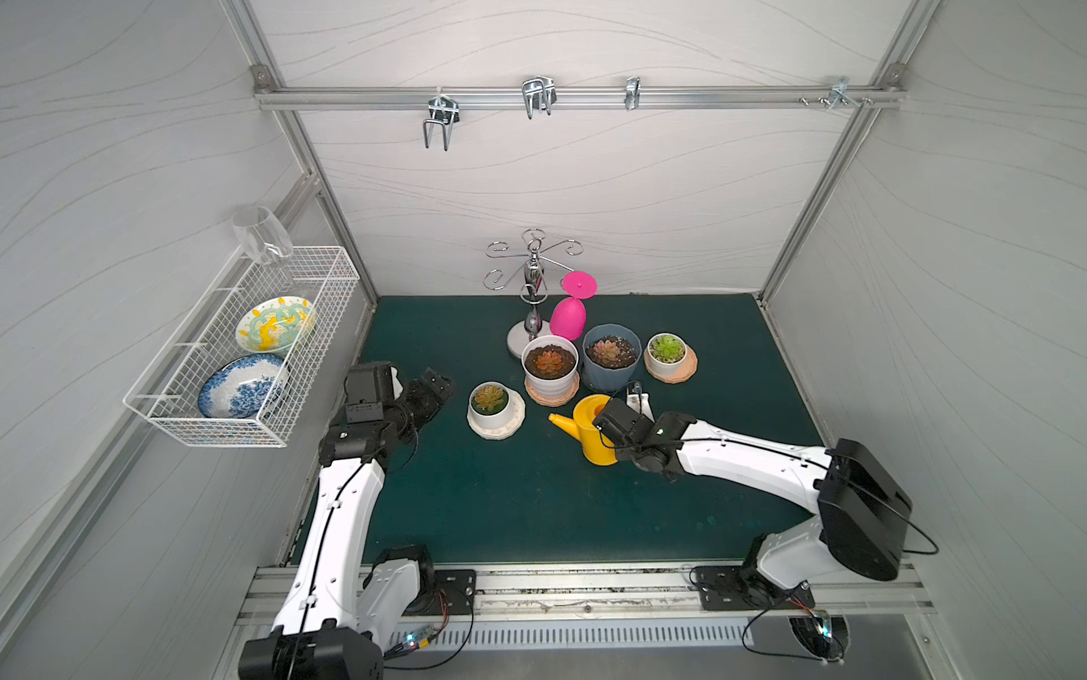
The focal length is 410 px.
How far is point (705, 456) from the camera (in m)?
0.554
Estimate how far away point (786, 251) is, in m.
1.135
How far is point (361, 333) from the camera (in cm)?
120.5
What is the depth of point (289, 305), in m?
0.716
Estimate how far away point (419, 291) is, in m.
1.287
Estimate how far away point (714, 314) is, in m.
1.227
